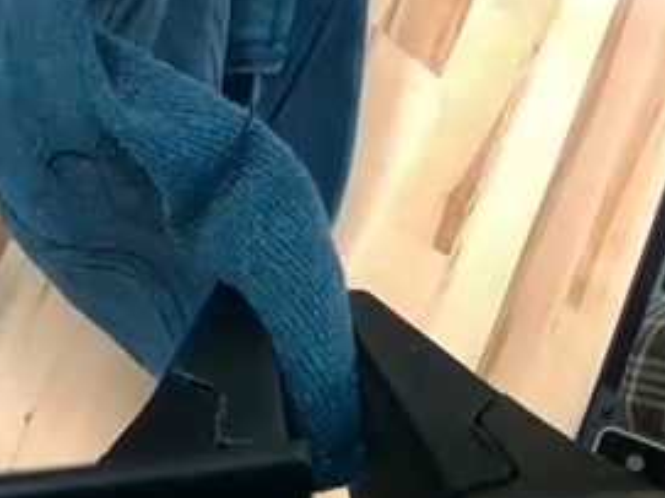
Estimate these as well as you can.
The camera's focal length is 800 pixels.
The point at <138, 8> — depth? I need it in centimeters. roughly 10.5 cm
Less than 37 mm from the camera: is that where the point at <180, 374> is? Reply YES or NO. NO
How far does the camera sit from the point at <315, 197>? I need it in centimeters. roughly 8.9 cm
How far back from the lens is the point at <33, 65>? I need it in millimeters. roughly 93 mm
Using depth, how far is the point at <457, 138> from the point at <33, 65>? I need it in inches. roughly 10.6 in
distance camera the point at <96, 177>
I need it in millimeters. roughly 93 mm
